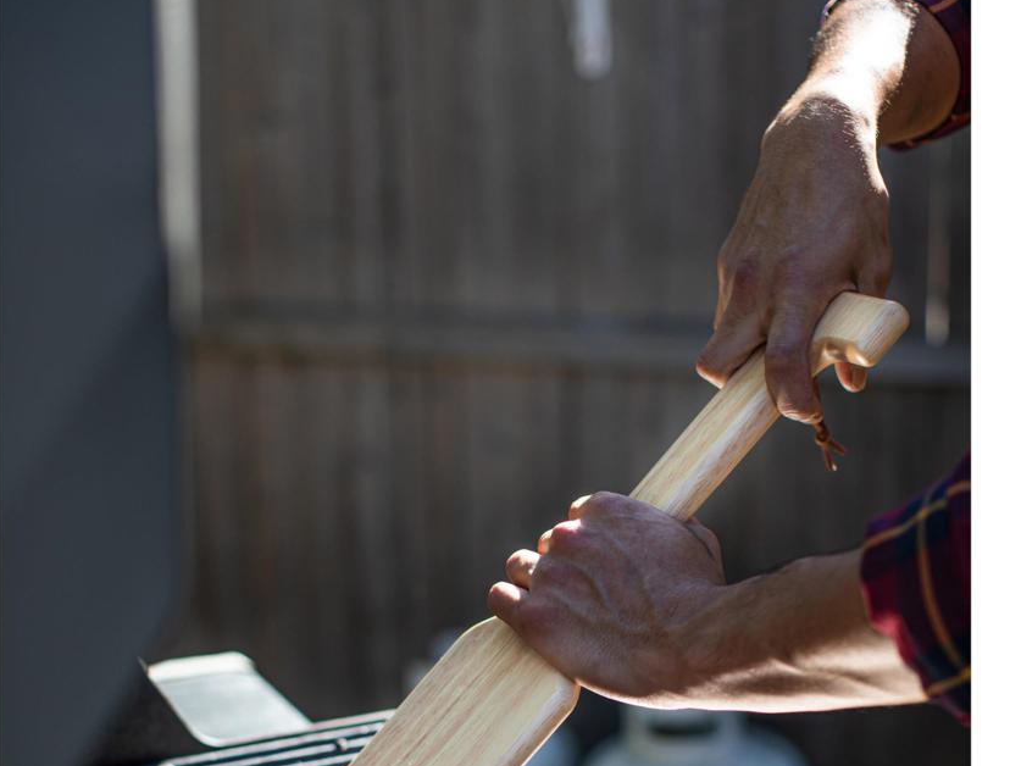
In camera coordinates, pixel <15, 443> has a depth of 0.83 meters.
The scraper handle sits 1.25 meters from the camera.
Comparing the scraper paddle with pixel <85, 266>, the object at greater depth is the scraper paddle.
Relative to the camera, pixel <268, 764> sits at a depth of 1.40 meters.
Along the camera's viewing axis, pixel <438, 699> is 1.22 meters out.
The scraper handle @ <756, 409> and the scraper paddle @ <512, 681> are 0.19 meters apart.
